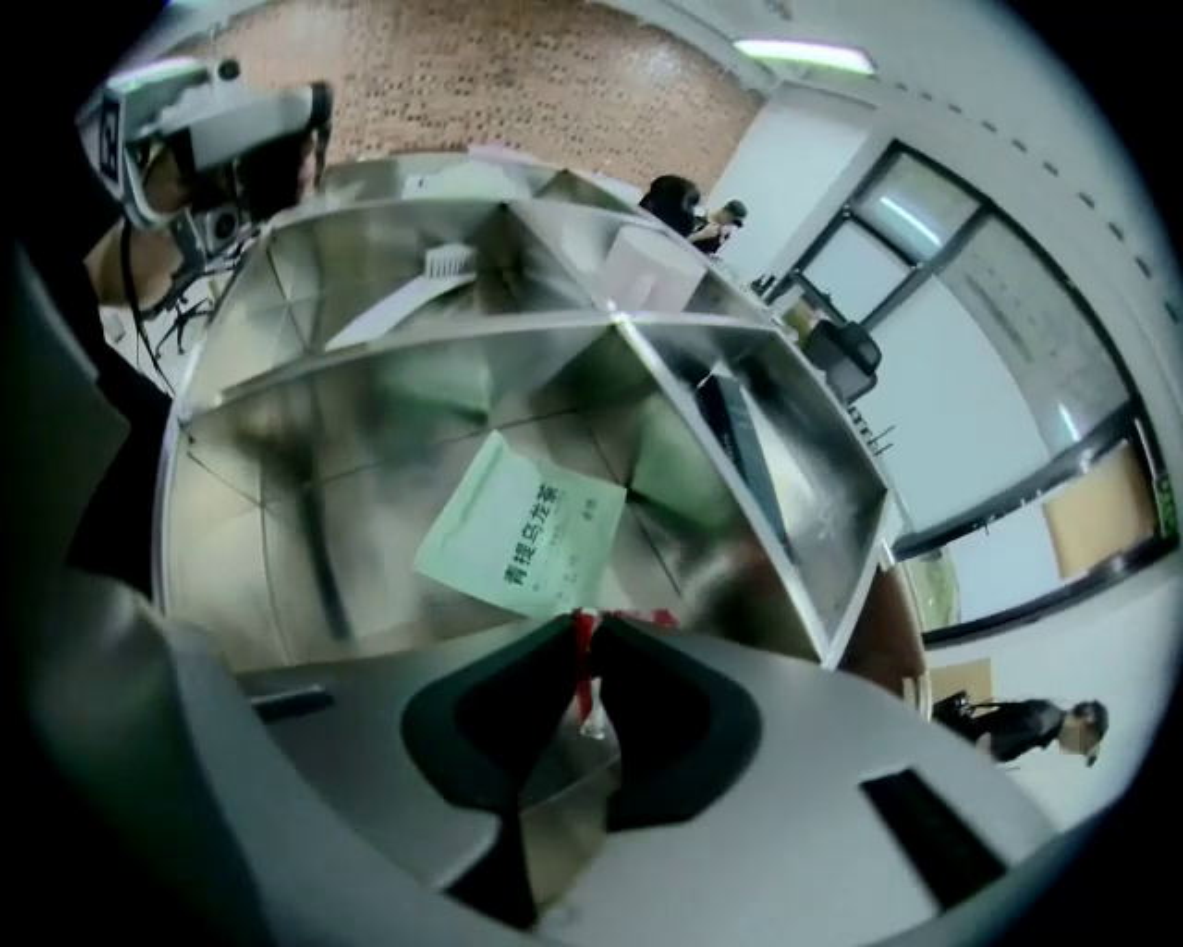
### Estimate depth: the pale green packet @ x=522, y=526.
From the lens, the pale green packet @ x=522, y=526 is about 14.0 cm away.

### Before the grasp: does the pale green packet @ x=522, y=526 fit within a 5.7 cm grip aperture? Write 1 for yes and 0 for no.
0

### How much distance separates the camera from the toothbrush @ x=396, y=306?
The distance from the camera to the toothbrush @ x=396, y=306 is 16.7 cm.

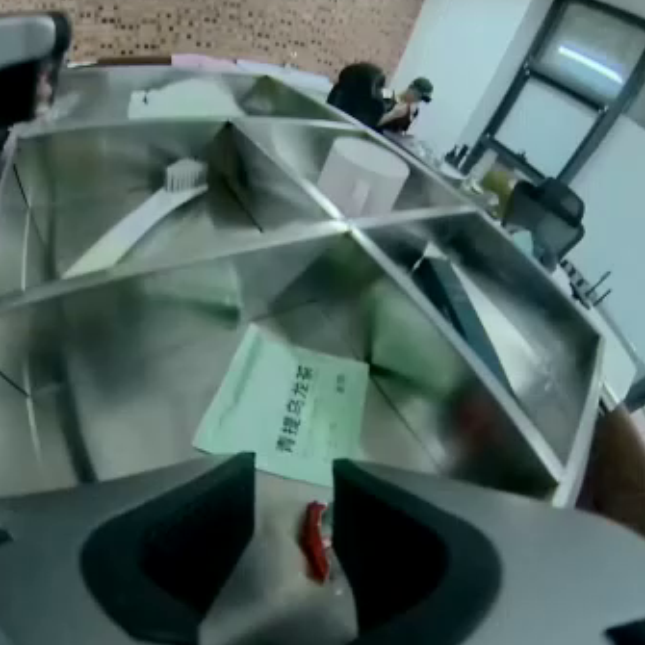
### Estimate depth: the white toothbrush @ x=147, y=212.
From the lens, the white toothbrush @ x=147, y=212 is about 22.8 cm away.

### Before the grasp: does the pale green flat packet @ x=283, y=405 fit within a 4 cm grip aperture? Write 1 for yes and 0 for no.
0

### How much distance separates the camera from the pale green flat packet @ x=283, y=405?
The distance from the camera to the pale green flat packet @ x=283, y=405 is 16.5 cm.

